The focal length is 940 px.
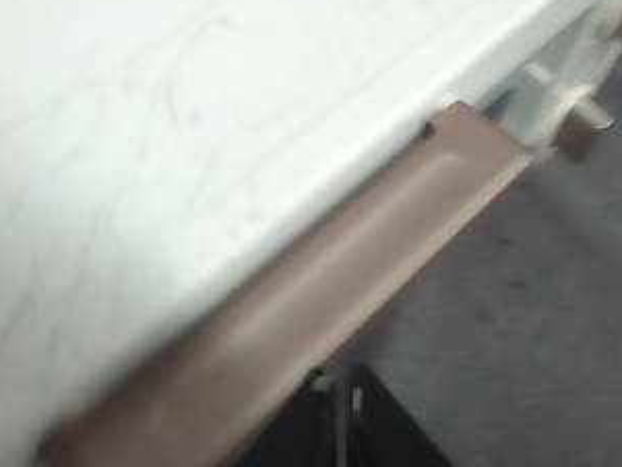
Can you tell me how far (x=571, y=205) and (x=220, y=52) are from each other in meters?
0.285

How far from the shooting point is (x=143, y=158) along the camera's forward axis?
213 mm

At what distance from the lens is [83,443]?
0.195 meters

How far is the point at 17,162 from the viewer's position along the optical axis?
0.685 feet

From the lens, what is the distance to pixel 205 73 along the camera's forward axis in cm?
22.7

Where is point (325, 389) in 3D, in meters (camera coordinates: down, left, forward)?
(0.020, -0.002, 0.120)

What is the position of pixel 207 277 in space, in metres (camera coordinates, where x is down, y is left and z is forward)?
(0.010, 0.022, 0.204)

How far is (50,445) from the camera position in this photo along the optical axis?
195 millimetres

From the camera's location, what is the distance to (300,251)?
0.728ft

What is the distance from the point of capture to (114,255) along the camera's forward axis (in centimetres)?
20.1

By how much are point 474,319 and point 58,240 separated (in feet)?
0.871

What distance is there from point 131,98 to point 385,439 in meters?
0.142

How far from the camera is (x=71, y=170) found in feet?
0.687

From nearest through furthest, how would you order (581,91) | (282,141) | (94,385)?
(94,385), (282,141), (581,91)

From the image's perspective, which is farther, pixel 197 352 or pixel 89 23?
pixel 89 23

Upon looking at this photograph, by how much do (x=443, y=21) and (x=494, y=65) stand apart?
2.3cm

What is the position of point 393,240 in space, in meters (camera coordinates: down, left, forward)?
(0.002, -0.020, 0.225)

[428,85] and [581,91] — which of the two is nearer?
[428,85]

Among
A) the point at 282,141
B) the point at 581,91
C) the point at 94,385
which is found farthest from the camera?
the point at 581,91

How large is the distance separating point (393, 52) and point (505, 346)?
222mm

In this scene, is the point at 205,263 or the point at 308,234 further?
the point at 308,234

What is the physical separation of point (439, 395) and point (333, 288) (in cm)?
20.9

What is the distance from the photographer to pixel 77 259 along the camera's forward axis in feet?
0.655
